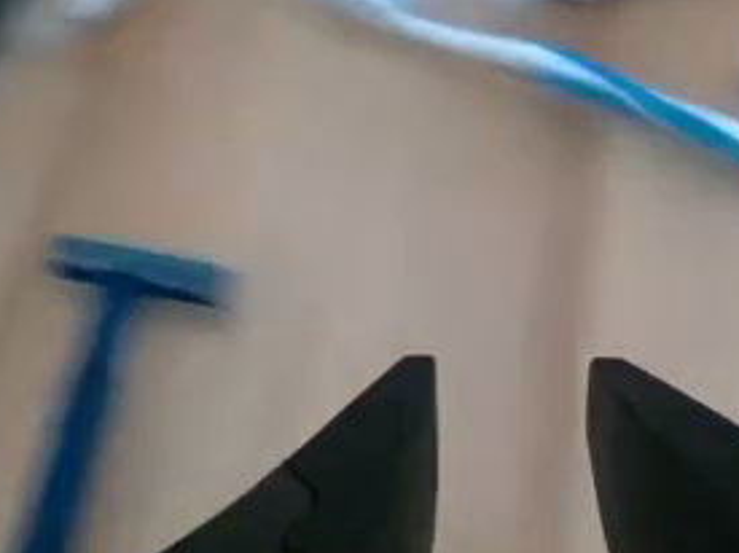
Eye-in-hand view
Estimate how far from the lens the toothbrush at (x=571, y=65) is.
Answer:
I'd say 22.1 cm.
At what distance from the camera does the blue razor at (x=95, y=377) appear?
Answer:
Roughly 20.0 cm from the viewpoint.
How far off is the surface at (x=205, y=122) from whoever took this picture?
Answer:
Approximately 22.8 cm.
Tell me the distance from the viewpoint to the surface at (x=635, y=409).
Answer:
It's roughly 8.6 cm from the lens.
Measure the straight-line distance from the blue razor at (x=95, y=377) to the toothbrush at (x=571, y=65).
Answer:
Estimated: 13.8 cm.
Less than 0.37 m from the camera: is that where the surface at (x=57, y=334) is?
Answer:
yes
